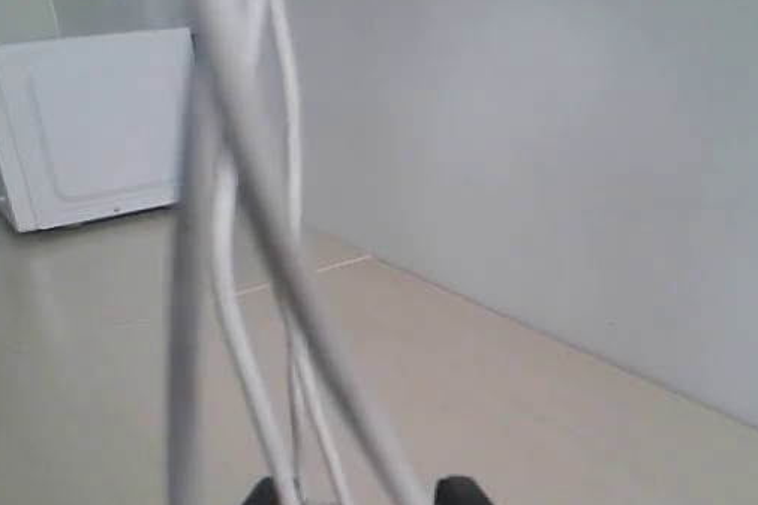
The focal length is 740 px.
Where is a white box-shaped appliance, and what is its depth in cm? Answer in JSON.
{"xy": [83, 123], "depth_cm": 103.2}
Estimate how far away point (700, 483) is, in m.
0.47
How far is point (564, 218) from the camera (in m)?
0.59
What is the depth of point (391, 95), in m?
0.74
